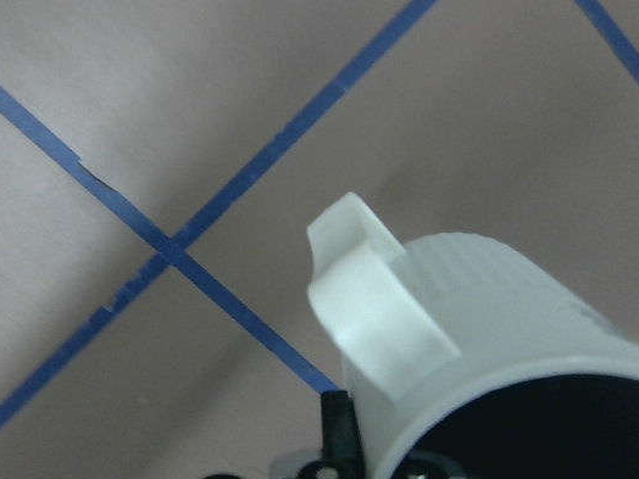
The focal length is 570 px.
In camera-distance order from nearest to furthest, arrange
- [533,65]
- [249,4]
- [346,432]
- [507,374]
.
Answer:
[507,374] → [346,432] → [249,4] → [533,65]

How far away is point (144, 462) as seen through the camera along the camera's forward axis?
12.58 inches

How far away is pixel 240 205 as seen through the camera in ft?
0.951

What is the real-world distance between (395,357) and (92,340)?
22.4cm

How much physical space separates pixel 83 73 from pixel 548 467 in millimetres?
253

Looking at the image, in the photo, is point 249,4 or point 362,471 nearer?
point 362,471

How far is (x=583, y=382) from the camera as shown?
178mm

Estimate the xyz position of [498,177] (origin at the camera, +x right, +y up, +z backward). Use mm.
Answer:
(94, 33, -300)

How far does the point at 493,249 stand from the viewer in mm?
202

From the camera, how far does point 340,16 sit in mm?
272

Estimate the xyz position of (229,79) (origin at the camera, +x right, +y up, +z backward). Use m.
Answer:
(-0.044, 0.078, -0.274)

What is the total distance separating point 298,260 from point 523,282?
15.0 centimetres

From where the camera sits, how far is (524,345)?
0.122 m

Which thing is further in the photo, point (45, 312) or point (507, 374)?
point (45, 312)

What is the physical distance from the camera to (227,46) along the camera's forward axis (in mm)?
271

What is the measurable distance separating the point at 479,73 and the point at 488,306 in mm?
180

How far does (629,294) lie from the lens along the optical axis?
324mm

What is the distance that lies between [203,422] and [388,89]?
0.677ft

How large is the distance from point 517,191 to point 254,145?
0.141 metres

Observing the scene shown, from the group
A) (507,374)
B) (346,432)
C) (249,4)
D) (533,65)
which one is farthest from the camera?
(533,65)

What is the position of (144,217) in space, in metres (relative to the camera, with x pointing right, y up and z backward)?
(-0.089, 0.011, -0.287)

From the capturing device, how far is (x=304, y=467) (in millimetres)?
118

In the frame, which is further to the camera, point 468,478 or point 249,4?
point 249,4
